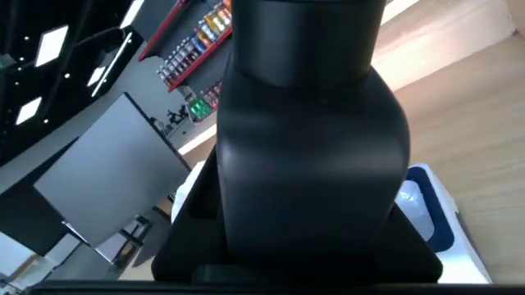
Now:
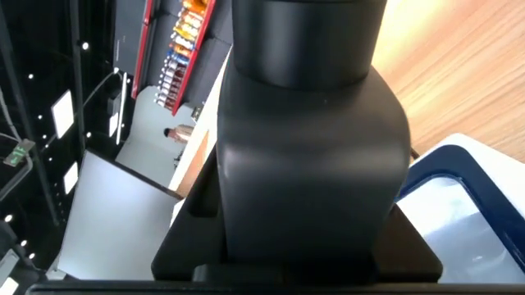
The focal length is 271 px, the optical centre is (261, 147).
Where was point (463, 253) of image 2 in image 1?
[415, 215]
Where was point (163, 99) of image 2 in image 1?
[166, 74]
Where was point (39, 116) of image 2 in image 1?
[26, 37]
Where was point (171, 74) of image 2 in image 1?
[184, 54]
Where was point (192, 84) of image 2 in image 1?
[198, 71]
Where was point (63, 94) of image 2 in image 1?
[60, 26]
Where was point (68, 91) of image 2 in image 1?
[66, 26]
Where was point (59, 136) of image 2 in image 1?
[36, 64]
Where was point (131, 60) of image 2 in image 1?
[150, 26]
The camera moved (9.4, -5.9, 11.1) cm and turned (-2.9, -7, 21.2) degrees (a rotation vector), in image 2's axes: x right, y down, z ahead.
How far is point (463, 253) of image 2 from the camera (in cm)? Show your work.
In image 1: (415, 215)
Lens distortion: small
Corrected for the turn = (415, 215) rotated by (2.9, 7, -21.2) degrees = (474, 135)
Shift in y = 135 - 253 = -118 px
Pixels from centre = 135 - 147 = -12 px
Depth = (focal length × move down - pixels from centre × move ahead) / shift = (271 × (-5.9) - (-12) × 11.1) / (-118) = (-1598.9 - (-133.2)) / (-118) = -1465.7 / (-118) = 12.4 cm
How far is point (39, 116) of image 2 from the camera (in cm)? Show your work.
In image 1: (26, 37)
Lens distortion: small
Corrected for the turn = (26, 37) rotated by (2.9, 7, -21.2) degrees = (52, 112)
Shift in x = 52 - 39 = 13 px
Pixels from centre = 52 - 261 = -209 px
Depth = (focal length × move right - pixels from centre × move ahead) / shift = (271 × 9.4 - (-209) × 11.1) / 13 = (2547.4 - (-2319.9)) / 13 = 4867.3 / 13 = 374.4 cm
